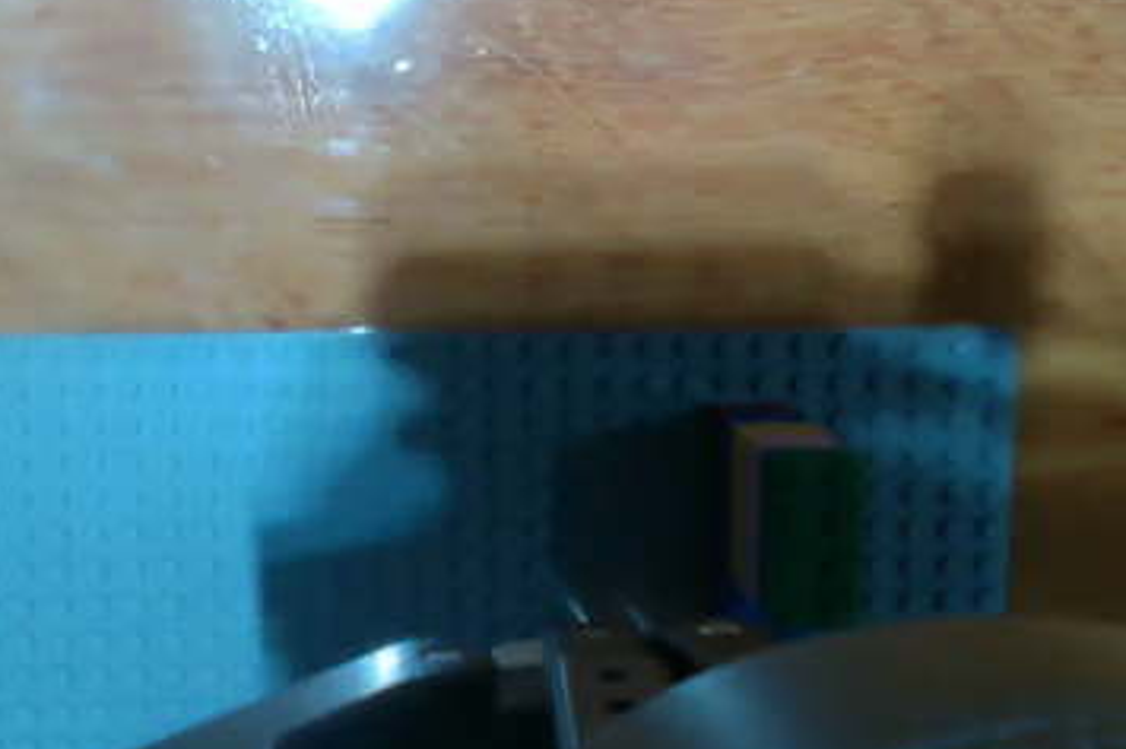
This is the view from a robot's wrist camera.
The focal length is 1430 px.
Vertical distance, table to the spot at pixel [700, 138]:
0.0 cm
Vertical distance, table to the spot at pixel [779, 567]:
4.5 cm
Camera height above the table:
30.2 cm
